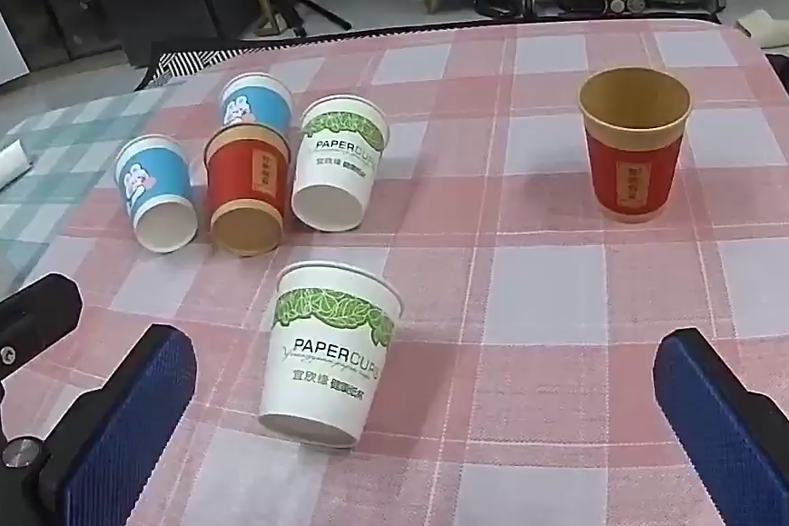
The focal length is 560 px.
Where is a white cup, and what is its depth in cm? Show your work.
Pixel: (345, 132)
Edge pixels: (327, 231), (350, 95)
Size in pixels = sqrt((350 - 327)^2 + (231 - 95)^2) = 138 px
Real size ≈ 10.6 cm
Distance from the camera = focal length * real size / size in pixels = 560 * 10.6 / 138 = 43.0 cm
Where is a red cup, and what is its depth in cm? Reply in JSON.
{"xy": [244, 156], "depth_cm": 40.9}
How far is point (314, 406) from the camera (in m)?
0.25
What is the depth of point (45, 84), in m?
2.34
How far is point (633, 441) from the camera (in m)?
0.25
